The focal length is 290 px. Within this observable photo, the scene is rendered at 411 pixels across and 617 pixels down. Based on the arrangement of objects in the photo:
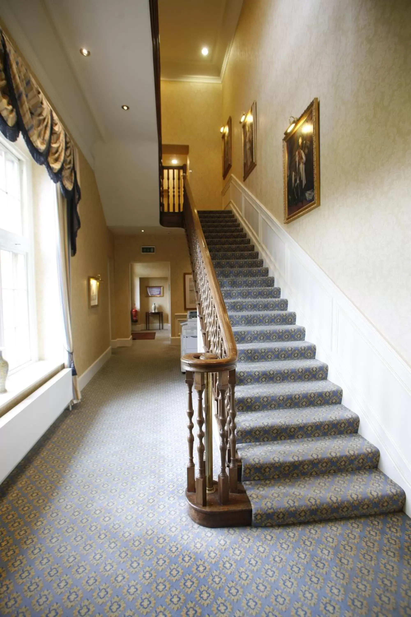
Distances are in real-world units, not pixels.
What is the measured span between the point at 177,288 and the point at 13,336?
5.69 metres

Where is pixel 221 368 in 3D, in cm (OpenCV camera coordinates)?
(10, 40, 195)

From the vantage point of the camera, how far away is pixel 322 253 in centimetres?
334

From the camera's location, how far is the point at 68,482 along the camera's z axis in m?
2.49

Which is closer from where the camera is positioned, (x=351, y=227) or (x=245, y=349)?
(x=351, y=227)

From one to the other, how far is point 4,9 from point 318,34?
3157mm

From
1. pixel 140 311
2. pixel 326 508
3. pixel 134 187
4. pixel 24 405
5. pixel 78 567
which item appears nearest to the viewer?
pixel 78 567

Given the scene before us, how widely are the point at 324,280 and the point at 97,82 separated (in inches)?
159

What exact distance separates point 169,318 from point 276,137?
19.4 ft

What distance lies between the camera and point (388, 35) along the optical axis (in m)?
2.23

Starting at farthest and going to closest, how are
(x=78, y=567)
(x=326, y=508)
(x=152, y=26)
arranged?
(x=152, y=26)
(x=326, y=508)
(x=78, y=567)

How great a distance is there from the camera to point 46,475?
102 inches

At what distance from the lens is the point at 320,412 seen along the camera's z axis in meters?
2.73

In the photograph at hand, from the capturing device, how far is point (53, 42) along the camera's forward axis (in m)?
3.21

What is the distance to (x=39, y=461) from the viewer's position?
2.80m

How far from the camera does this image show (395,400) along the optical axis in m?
2.23

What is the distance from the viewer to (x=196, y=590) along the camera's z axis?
1.57m

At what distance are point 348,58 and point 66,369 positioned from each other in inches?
181

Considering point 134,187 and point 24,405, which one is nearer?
point 24,405

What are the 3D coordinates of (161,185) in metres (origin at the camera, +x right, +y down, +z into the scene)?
(-0.98, -2.72, 6.50)

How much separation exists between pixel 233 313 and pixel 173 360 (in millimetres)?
3354

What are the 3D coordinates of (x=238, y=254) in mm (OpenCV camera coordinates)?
(619, -1002, 5457)

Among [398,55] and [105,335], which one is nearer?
[398,55]
